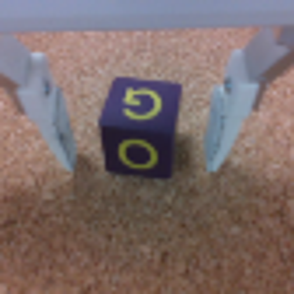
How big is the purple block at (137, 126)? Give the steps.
True span: about 4.4 cm
Opposite edges: (132, 171), (144, 81)
Span in pixels = sqrt((144 - 132)^2 + (171 - 81)^2) = 91 px
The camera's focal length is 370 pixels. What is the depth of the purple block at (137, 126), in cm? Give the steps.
Distance = focal length * true span / span in pixels = 370 * 4.4 / 91 = 17.9 cm
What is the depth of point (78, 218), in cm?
17.3
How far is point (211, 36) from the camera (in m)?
0.27
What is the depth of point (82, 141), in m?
0.20
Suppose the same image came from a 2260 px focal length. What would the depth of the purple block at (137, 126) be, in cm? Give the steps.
Distance = focal length * true span / span in pixels = 2260 * 4.4 / 91 = 109.3 cm
